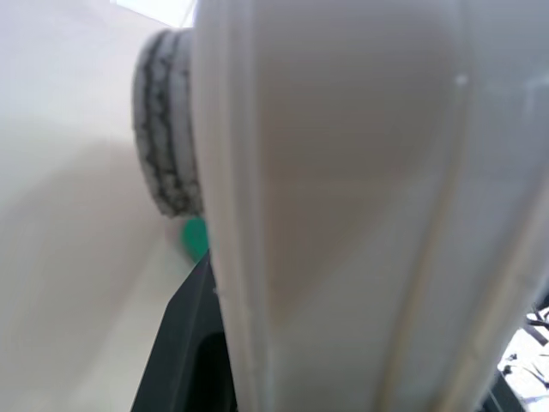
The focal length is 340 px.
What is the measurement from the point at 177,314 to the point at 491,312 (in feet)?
0.196

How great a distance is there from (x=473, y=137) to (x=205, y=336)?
0.056 metres

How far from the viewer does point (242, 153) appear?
54mm

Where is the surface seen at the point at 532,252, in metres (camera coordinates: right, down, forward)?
(0.045, 0.008, 0.058)

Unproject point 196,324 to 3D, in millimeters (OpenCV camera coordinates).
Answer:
(-15, 22, 62)

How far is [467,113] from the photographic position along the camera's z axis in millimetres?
51

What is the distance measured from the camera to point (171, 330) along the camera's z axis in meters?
0.062

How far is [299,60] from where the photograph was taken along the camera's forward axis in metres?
0.051

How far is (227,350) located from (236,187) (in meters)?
0.030

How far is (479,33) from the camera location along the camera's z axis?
0.161ft

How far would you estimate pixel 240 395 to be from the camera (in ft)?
0.205

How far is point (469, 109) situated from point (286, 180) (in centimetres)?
3.0

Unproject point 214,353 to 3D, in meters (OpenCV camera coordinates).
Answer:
(-0.011, 0.026, 0.061)

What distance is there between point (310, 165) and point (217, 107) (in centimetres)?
1.7

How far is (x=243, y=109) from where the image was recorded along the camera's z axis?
2.04 inches

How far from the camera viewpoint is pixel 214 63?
5.0 cm

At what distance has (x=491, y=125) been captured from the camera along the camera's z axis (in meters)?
0.051
